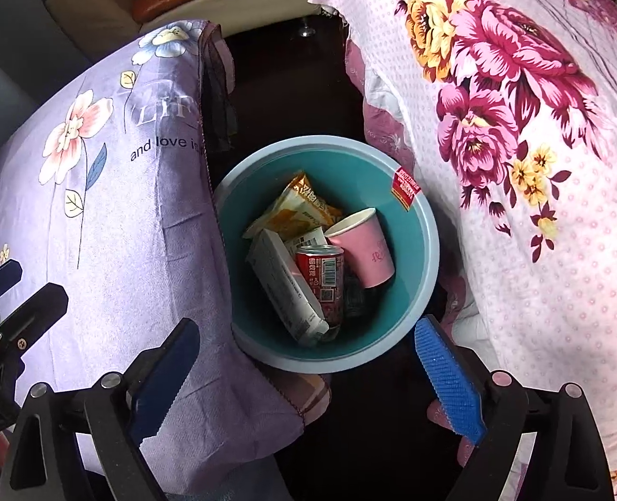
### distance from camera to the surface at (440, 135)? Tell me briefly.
About 29.6 cm.

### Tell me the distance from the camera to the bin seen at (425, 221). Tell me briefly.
25.8 cm from the camera.

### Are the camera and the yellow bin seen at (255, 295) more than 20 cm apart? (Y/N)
I can't tell, because I don't see any yellow bin.

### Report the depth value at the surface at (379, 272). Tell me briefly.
35.3 cm from the camera.

